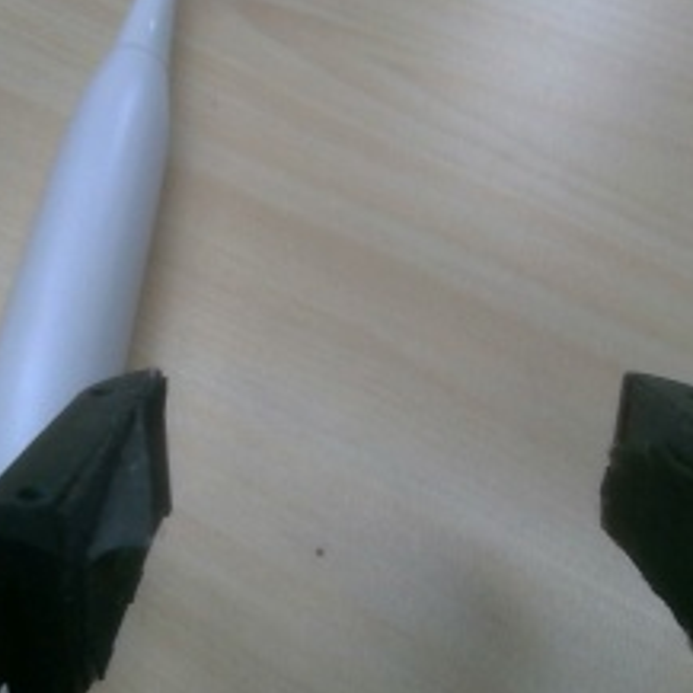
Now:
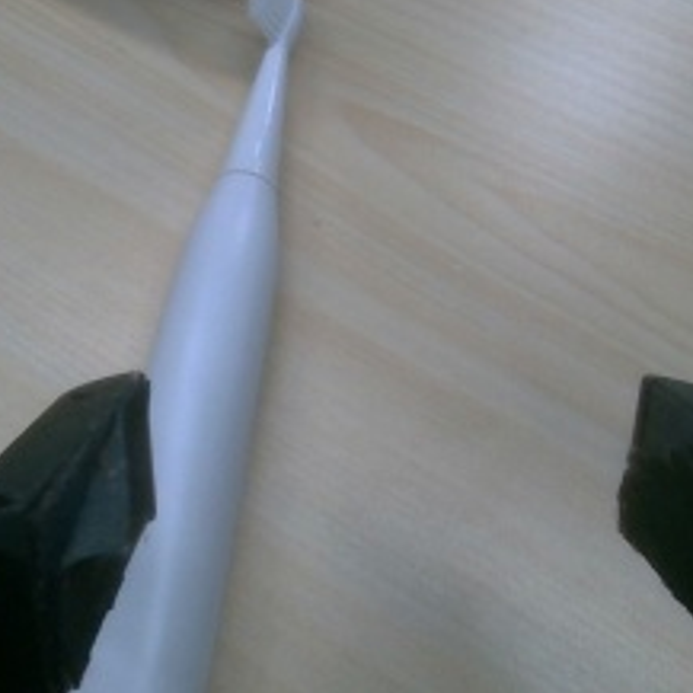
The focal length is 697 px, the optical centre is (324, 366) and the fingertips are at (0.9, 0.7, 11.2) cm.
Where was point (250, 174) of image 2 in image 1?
[141, 49]
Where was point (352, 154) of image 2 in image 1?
[249, 42]
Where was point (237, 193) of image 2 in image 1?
[126, 69]
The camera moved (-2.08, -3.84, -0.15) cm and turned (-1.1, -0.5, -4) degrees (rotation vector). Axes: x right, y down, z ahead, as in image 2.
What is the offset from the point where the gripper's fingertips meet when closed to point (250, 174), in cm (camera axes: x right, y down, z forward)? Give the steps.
Same point in image 1: (141, 49)
Lens distortion: small
With the camera's turn undone = (141, 49) rotated by (1.1, 0.5, 4) degrees = (169, 21)
Shift in y = 21 − 174 = -153 px
Pixels from centre = 21 − 366 = -345 px
Depth = (focal length × move down − pixels from centre × move ahead) / shift = (697 × (-3.84) − (-345) × (-0.15)) / (-153) = (-2676.48 − 51.75) / (-153) = -2728.23 / (-153) = 17.8 cm
Right of the camera = (x − centre x) × depth / focal length = (250 − 324) × 17.8 / 697 = -1.9 cm
Down from the camera = (y − centre y) × depth / focal length = (174 − 366) × 17.8 / 697 = -4.9 cm
Offset = (right, down, depth) − fingertips = (-1.9, -4.9, 17.8) − (0.9, 0.7, 11.2) = (-2.8, -5.6, 6.6) cm
Between the fingers? no
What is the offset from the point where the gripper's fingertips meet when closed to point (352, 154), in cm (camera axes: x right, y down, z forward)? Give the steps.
Same point in image 1: (249, 42)
Lens distortion: small
With the camera's turn undone = (249, 42) rotated by (1.1, 0.5, 4) degrees = (278, 22)
Shift in y = 22 − 154 = -132 px
Pixels from centre = 22 − 366 = -344 px
Depth = (focal length × move down − pixels from centre × move ahead) / shift = (697 × (-3.84) − (-344) × (-0.15)) / (-132) = (-2676.48 − 51.6) / (-132) = -2728.08 / (-132) = 20.7 cm
Right of the camera = (x − centre x) × depth / focal length = (352 − 324) × 20.7 / 697 = 0.8 cm
Down from the camera = (y − centre y) × depth / focal length = (154 − 366) × 20.7 / 697 = -6.3 cm
Offset = (right, down, depth) − fingertips = (0.8, -6.3, 20.7) − (0.9, 0.7, 11.2) = (-0.1, -7.0, 9.5) cm
Between the fingers? no
